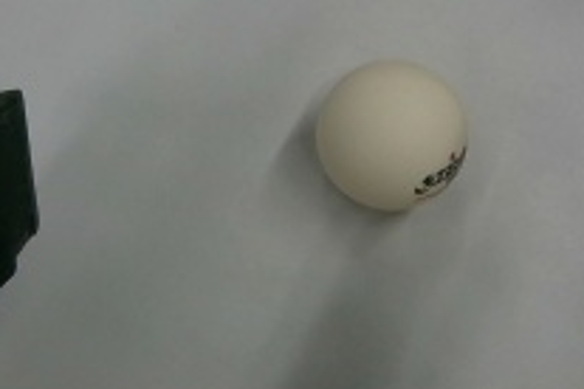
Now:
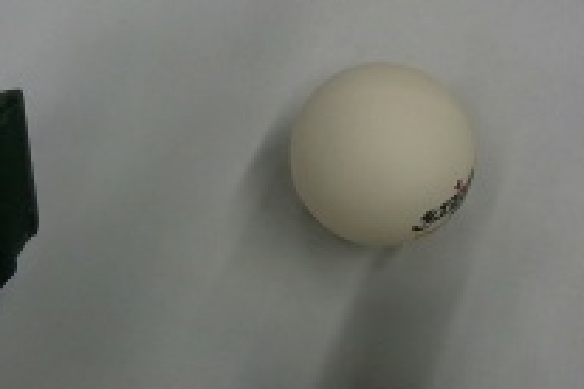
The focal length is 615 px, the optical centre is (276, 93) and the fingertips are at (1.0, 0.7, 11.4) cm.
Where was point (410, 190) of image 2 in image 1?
[413, 159]
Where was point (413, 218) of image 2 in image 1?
[415, 182]
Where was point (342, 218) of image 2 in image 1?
[358, 184]
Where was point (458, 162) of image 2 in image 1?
[453, 138]
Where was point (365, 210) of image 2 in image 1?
[376, 178]
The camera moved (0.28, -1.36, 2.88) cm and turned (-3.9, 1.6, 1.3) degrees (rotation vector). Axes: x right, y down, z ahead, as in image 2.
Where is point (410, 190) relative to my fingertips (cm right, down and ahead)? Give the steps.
Match in image 1: (413, 159)
Lens distortion: small
With the camera's turn undone = (413, 159) rotated by (3.9, -1.6, -1.3) degrees = (395, 114)
Parallax in y = 114 - 190 = -76 px
Pixels from centre = 114 - 93 = 21 px
Depth = (focal length * move down - pixels from centre * move ahead) / parallax = (615 * (-1.36) - 21 * 2.88) / (-76) = (-836.4 - 60.48) / (-76) = -896.88 / (-76) = 11.8 cm
Right of the camera = (x - centre x) * depth / focal length = (410 - 276) * 11.8 / 615 = 2.6 cm
Down from the camera = (y - centre y) * depth / focal length = (190 - 93) * 11.8 / 615 = 1.9 cm
From the fingertips = (right, down, depth) - fingertips = (2.6, 1.9, 11.8) - (1.0, 0.7, 11.4) = (1.6, 1.2, 0.4) cm
Would closing now pinch that exact spot? maybe
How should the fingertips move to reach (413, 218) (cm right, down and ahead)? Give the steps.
Match in image 1: (415, 182)
Lens distortion: small
With the camera's turn undone = (415, 182) rotated by (3.9, -1.6, -1.3) degrees = (398, 136)
Parallax in y = 136 - 218 = -82 px
Pixels from centre = 136 - 93 = 43 px
Depth = (focal length * move down - pixels from centre * move ahead) / parallax = (615 * (-1.36) - 43 * 2.88) / (-82) = (-836.4 - 123.84) / (-82) = -960.24 / (-82) = 11.7 cm
Right of the camera = (x - centre x) * depth / focal length = (413 - 276) * 11.7 / 615 = 2.6 cm
Down from the camera = (y - centre y) * depth / focal length = (218 - 93) * 11.7 / 615 = 2.4 cm
From the fingertips = (right, down, depth) - fingertips = (2.6, 2.4, 11.7) - (1.0, 0.7, 11.4) = (1.6, 1.7, 0.3) cm
Would closing now pinch that exact spot? maybe
